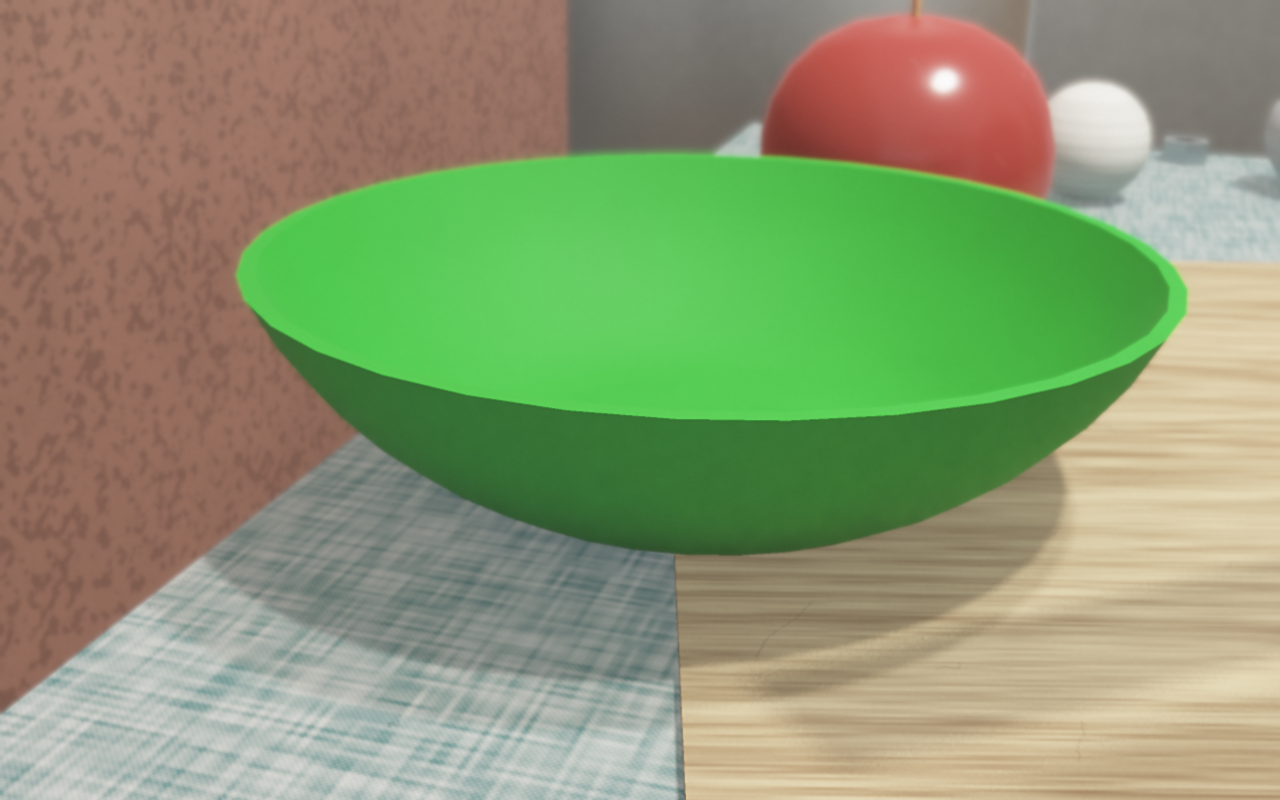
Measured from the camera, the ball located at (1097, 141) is 47.6cm away.
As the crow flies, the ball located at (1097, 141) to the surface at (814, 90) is 16.0cm.
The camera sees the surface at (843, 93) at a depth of 35.3cm.
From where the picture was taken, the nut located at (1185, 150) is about 55.5cm away.
